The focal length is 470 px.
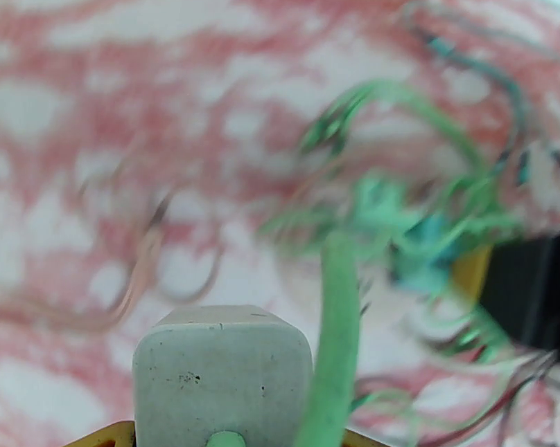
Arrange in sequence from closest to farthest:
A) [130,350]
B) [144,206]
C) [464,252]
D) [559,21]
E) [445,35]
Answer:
[464,252] < [130,350] < [144,206] < [445,35] < [559,21]

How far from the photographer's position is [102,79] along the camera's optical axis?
1.098 ft

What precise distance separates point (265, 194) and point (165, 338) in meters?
0.260

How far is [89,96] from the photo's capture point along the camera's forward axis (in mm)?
329

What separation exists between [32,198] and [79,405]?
15.0cm

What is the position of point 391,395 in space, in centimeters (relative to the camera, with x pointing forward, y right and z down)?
(30.9, 8.2, 12.1)

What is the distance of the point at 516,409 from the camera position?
320 millimetres

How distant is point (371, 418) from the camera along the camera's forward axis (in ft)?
0.991

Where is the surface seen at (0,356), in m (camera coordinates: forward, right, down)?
(0.271, -0.190, 0.094)

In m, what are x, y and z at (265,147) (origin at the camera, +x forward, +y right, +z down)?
(0.340, -0.010, -0.055)

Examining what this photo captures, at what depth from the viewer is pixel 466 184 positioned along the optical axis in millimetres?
360

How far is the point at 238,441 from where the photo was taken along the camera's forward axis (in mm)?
73

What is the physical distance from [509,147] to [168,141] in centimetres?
29.3

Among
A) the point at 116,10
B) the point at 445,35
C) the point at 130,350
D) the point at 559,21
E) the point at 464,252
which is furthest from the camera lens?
the point at 559,21

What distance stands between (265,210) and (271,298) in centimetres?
6.2

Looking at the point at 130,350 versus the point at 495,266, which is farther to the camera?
the point at 130,350

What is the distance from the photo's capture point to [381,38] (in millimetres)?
385

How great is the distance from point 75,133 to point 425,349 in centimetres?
30.2

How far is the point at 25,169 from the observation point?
307mm

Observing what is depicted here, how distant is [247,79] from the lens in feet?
1.156

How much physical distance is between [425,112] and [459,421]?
0.812ft

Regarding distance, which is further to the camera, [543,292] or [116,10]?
[116,10]

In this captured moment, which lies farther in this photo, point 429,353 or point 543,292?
point 429,353
